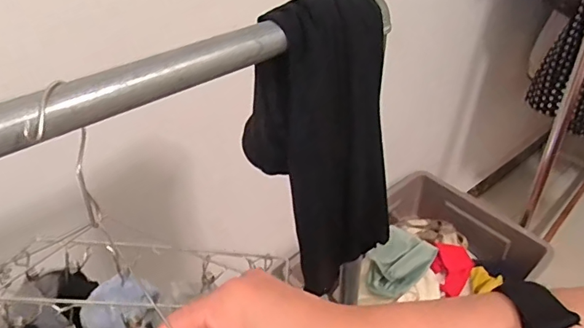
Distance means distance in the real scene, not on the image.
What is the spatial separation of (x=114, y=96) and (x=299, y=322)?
0.511 feet

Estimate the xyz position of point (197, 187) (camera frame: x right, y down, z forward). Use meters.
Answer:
(-0.151, 0.036, 0.800)

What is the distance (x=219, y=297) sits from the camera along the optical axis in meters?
0.27

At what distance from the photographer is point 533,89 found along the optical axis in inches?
45.97

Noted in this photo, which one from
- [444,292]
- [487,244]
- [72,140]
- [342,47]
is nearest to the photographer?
[342,47]

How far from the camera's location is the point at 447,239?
1.06 metres

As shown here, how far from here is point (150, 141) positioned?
724 mm

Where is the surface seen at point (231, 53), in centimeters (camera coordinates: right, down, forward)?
(-3.7, -6.9, 29.8)

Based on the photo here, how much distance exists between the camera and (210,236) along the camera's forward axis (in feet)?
2.78

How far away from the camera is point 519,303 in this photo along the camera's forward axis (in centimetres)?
26.3

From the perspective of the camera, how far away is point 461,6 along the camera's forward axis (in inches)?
44.77

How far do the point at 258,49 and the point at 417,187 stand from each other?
3.376 ft

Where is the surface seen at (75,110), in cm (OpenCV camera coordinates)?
(-11.0, -2.8, 25.3)

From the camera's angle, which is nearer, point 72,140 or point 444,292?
point 72,140

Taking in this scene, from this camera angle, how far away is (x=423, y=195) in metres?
1.26

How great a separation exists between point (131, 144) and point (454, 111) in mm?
960

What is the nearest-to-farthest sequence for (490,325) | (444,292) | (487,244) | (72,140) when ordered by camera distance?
1. (490,325)
2. (72,140)
3. (444,292)
4. (487,244)

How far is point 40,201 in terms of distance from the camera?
66.2cm

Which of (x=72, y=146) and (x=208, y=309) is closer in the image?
(x=208, y=309)

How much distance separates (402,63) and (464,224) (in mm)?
464

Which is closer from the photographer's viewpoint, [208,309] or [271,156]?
[208,309]

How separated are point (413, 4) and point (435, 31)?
92 mm

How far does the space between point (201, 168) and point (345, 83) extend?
0.47m
